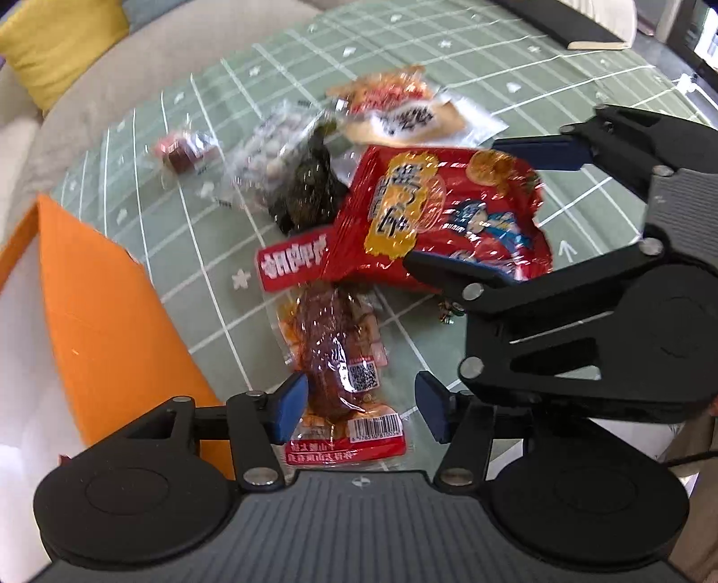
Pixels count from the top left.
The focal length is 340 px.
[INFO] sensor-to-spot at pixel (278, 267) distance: 19.2 cm
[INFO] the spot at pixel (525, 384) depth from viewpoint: 7.3 cm
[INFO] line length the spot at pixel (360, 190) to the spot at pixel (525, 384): 13.9 cm
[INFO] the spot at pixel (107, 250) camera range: 17.4 cm
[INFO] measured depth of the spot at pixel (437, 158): 16.6 cm
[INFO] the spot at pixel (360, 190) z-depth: 17.9 cm
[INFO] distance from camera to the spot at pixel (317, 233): 18.8 cm
